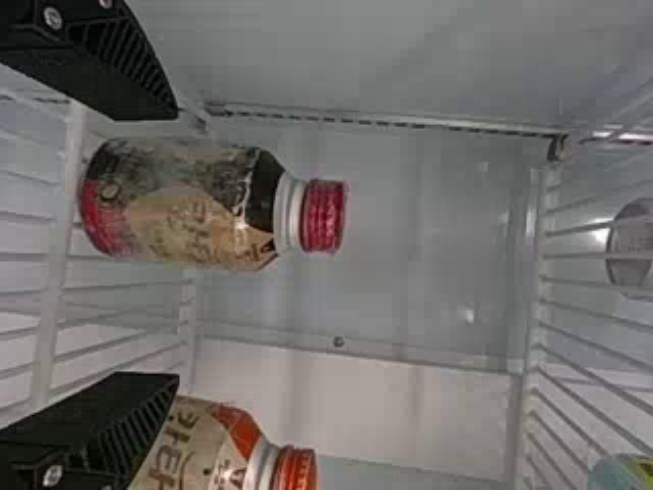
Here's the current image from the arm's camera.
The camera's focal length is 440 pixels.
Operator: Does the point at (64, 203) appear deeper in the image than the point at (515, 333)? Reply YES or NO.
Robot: NO
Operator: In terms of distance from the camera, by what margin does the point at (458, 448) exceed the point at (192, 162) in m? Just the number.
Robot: 0.131
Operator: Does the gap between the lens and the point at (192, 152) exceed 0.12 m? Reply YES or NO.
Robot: YES
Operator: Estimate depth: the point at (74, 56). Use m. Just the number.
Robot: 0.134
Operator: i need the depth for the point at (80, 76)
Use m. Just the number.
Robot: 0.148
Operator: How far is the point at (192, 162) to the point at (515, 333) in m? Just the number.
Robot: 0.286
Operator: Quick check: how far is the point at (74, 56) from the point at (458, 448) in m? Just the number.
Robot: 0.355
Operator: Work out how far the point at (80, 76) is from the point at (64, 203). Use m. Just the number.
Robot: 0.088
